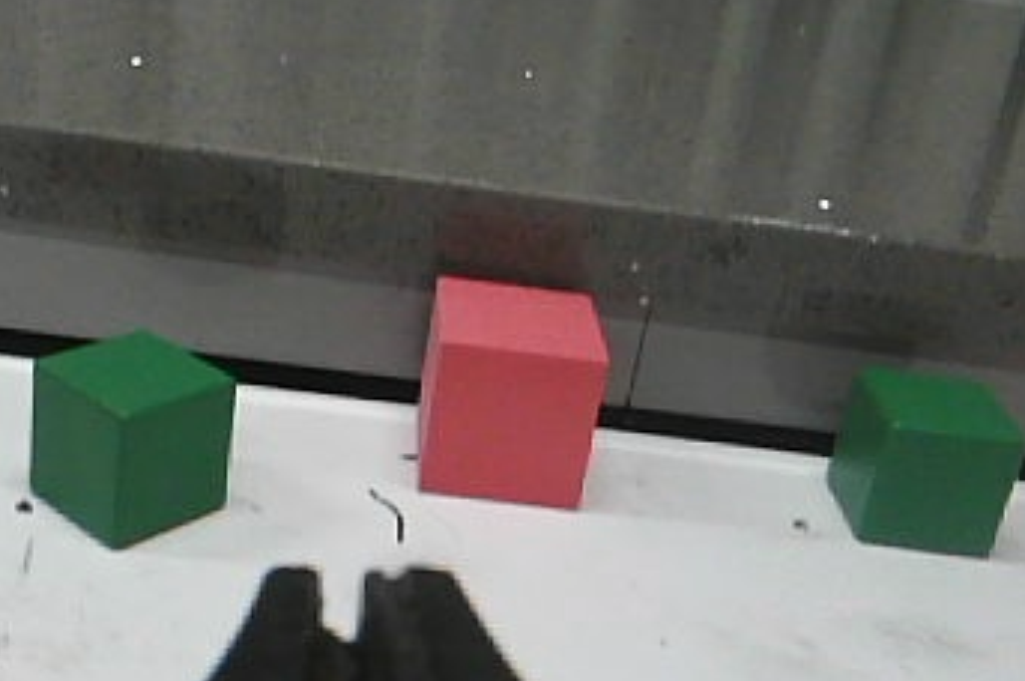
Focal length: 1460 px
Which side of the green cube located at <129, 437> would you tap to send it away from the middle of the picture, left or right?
Right.
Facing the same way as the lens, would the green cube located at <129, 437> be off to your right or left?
Left.
